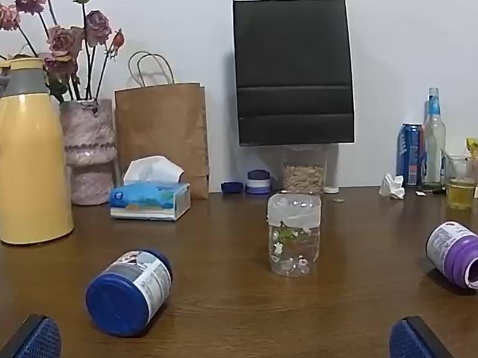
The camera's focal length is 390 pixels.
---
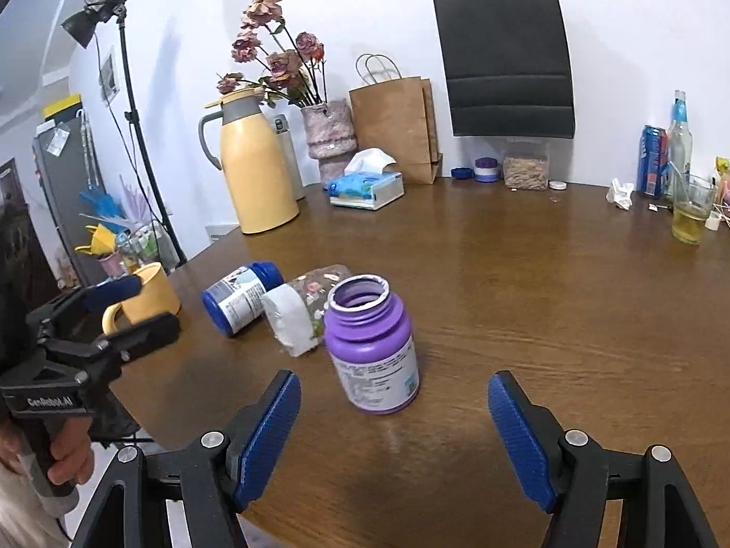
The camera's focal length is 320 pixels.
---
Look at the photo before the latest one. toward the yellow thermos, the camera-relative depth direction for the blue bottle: farther
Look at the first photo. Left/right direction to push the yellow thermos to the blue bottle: right.
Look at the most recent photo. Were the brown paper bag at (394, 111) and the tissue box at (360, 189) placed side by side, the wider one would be the brown paper bag.
